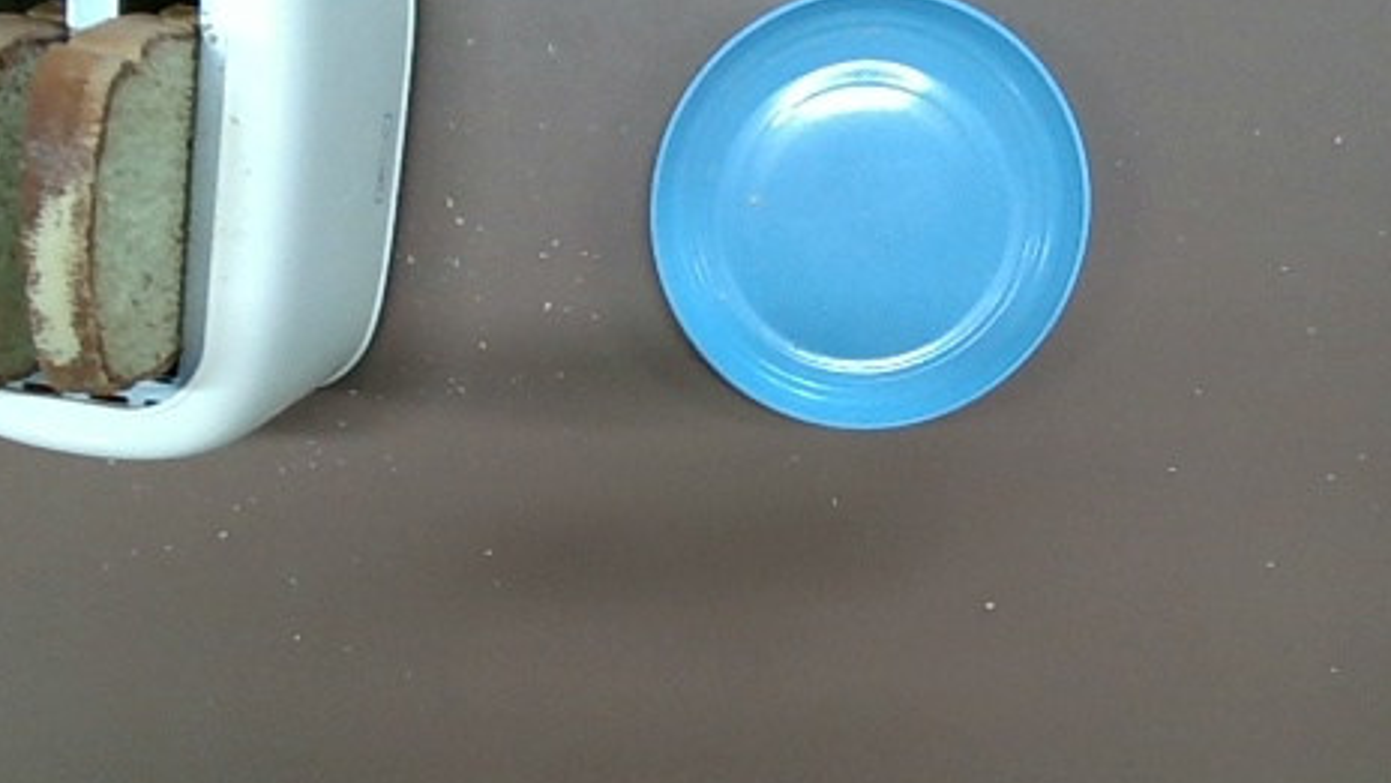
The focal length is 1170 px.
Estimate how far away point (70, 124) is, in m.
0.30
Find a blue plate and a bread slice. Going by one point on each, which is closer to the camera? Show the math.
Blue plate: at (870, 172), depth ~ 53.8 cm
Bread slice: at (112, 106), depth ~ 31.1 cm
Comparison: 31.1 < 53.8
Closer to the camera: bread slice
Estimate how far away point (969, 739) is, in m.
0.62
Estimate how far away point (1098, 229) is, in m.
0.55
